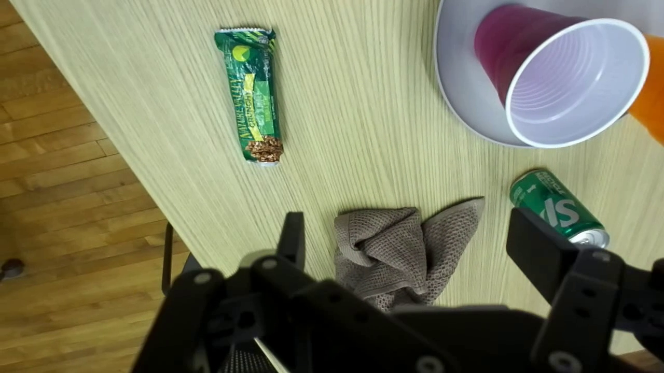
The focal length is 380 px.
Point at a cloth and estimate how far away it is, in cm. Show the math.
Location: (397, 257)
Edges: (335, 264), (463, 251)
Apparent span = sqrt((463 - 335)^2 + (264 - 251)^2) = 129 px
Physical span: about 16.0 cm
Depth = focal length * physical span / apparent span = 380 * 16.0 / 129 = 47.1 cm
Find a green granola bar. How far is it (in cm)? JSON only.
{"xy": [245, 44], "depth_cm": 32.1}
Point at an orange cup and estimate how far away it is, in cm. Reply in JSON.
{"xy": [646, 109], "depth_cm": 31.3}
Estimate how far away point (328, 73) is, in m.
0.359
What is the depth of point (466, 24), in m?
0.340
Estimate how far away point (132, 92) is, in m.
0.353
